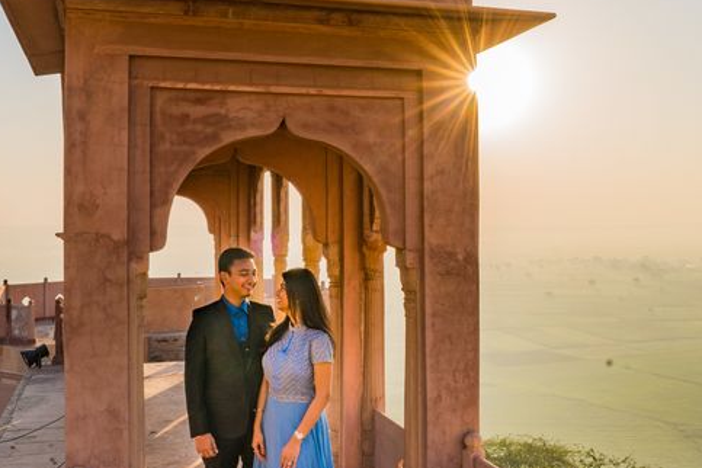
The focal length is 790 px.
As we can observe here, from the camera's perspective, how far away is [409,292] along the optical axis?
5.84 meters

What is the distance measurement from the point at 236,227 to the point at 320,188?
30.3ft

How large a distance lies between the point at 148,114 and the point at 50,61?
227 centimetres

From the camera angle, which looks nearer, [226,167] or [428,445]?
[428,445]

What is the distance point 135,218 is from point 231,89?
1112 mm

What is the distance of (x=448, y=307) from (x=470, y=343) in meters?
0.33

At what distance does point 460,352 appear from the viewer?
19.0 feet

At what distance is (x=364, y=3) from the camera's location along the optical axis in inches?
212

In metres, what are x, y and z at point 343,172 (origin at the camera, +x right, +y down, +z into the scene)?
(-0.08, -0.60, 7.47)

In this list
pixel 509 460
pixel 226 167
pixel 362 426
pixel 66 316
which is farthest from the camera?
pixel 509 460

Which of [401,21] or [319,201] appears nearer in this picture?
[401,21]

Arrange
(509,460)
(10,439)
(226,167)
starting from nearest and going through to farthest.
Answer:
(10,439) → (226,167) → (509,460)

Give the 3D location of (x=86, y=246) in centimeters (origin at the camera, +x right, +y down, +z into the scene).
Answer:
(-169, 7, 495)

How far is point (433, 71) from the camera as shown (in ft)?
19.2

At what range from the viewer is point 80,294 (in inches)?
195

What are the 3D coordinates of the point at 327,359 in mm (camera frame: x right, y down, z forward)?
(-165, 845, 5355)

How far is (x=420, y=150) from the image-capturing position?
579cm

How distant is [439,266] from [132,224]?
2198 mm

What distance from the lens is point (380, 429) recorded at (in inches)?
280

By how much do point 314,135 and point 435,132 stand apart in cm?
92

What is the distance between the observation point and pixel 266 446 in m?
5.57

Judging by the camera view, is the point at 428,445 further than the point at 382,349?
No

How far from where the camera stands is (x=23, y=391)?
41.8 ft
